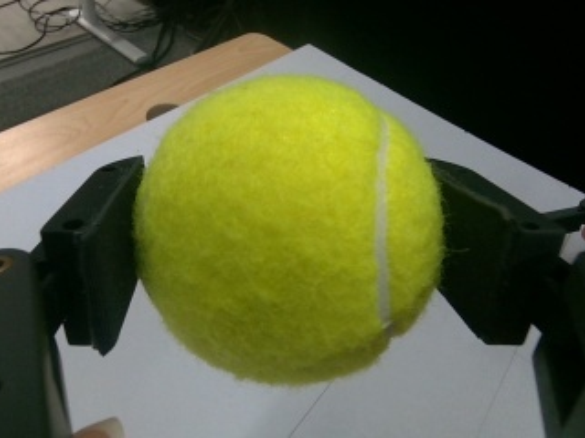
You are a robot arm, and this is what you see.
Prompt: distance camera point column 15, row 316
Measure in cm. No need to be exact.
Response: Around 6 cm.

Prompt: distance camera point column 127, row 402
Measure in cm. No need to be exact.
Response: Around 24 cm.

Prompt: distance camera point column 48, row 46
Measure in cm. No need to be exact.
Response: Around 163 cm.

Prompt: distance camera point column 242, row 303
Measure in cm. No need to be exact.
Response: Around 8 cm.

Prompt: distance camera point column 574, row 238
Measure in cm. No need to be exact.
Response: Around 42 cm.

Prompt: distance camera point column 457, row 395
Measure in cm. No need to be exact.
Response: Around 29 cm.

